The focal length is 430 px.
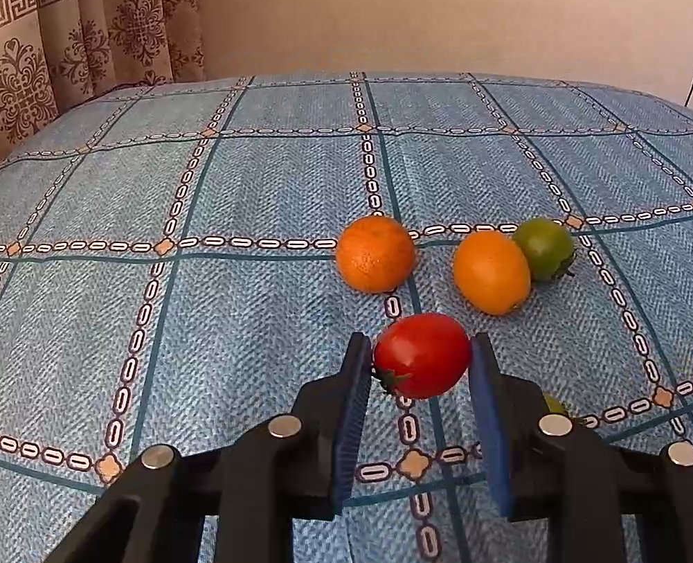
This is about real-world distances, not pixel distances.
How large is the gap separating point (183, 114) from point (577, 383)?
0.369 meters

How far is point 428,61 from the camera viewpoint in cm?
97.9

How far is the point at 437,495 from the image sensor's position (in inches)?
5.57

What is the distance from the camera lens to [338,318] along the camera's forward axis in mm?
203

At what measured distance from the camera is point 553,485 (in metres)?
0.062

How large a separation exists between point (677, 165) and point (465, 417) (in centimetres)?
30.2

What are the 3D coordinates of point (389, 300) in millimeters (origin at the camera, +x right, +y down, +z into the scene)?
(21, 10, 209)

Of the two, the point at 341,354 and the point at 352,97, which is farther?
the point at 352,97

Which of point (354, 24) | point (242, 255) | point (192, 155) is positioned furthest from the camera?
point (354, 24)

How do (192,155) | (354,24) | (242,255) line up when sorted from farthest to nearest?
(354,24), (192,155), (242,255)

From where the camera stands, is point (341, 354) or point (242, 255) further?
point (242, 255)

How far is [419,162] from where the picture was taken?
0.932 ft

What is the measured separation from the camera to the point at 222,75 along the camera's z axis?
1004mm

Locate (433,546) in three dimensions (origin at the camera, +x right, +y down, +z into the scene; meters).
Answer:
(0.026, 0.095, 0.128)

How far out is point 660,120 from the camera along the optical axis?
35.2cm

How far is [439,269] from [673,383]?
5.44 inches

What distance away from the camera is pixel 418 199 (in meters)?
0.257

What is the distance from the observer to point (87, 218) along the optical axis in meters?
0.246

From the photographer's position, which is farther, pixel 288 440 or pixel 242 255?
pixel 242 255

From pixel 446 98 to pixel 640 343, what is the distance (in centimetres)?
29.5

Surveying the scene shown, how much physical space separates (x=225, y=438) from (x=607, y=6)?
1.269m

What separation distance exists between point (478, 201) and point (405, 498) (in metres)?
0.184

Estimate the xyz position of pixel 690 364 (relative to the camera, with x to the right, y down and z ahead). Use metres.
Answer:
(0.174, 0.049, 0.165)
